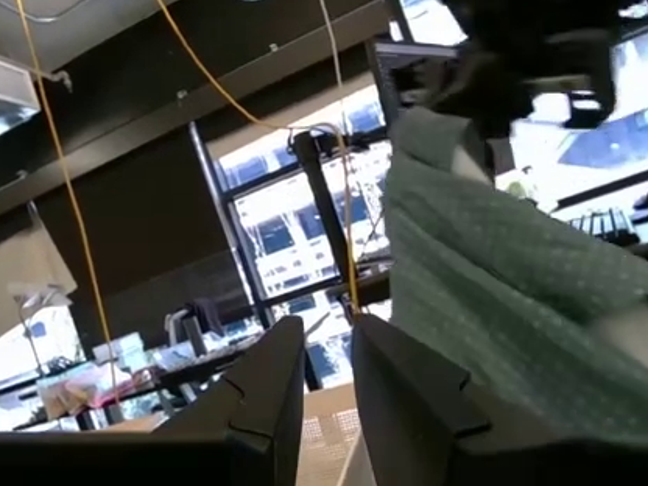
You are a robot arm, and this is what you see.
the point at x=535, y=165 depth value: 10.5 feet
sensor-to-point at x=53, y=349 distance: 11.1 feet
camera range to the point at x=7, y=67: 9.8 feet
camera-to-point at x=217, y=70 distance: 10.8 feet
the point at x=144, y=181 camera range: 11.3 feet
